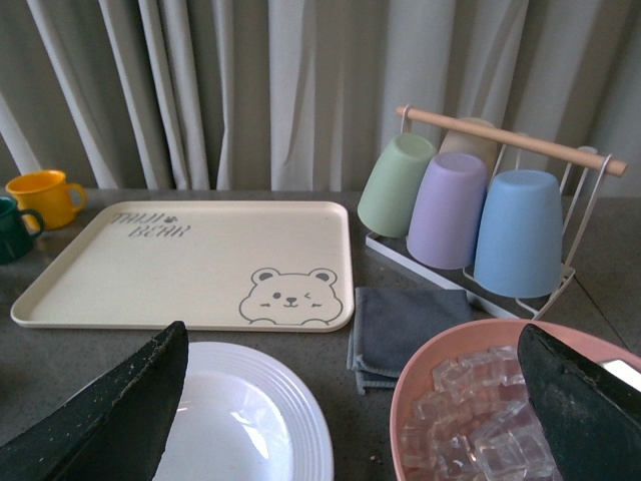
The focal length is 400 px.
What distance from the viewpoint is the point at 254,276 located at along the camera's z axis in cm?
49.2

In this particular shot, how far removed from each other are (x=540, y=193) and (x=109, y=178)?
667 mm

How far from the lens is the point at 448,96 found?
1.871ft

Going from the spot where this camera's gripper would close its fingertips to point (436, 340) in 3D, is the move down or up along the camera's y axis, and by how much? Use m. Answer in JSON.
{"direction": "down", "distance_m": 0.044}

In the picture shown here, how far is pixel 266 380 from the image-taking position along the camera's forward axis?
327mm

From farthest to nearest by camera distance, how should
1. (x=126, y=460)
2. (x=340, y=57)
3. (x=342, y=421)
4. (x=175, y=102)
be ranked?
1. (x=175, y=102)
2. (x=340, y=57)
3. (x=342, y=421)
4. (x=126, y=460)

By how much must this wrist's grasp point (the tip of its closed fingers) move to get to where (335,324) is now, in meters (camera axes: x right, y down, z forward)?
(0.007, 0.059, 0.314)

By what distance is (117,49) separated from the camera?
1.816 ft

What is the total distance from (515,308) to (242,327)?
0.291 metres

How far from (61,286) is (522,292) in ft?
1.682

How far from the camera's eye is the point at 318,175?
26.44 inches

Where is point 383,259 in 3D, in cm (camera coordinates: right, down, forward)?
(8.2, 1.8, 52.3)

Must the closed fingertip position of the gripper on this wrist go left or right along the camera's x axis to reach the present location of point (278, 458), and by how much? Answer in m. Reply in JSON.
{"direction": "left", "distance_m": 0.038}

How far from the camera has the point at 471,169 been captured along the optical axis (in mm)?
369

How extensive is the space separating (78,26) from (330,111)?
1.252ft

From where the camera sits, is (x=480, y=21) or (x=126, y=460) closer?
(x=126, y=460)

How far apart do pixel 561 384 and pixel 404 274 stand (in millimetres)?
415

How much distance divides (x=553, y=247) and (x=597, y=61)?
39.0cm

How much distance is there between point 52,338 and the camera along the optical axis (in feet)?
1.345

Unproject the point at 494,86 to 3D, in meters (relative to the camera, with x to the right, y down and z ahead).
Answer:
(0.244, -0.223, 0.557)

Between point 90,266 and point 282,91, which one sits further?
point 282,91

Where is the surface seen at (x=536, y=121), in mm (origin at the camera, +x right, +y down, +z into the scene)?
(325, -186, 597)

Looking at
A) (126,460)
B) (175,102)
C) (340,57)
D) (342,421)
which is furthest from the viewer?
(175,102)

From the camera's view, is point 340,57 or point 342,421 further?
point 340,57

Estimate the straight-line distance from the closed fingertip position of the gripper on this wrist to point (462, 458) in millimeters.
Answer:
190

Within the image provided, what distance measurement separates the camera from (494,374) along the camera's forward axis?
0.937 feet

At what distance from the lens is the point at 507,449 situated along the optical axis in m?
0.240
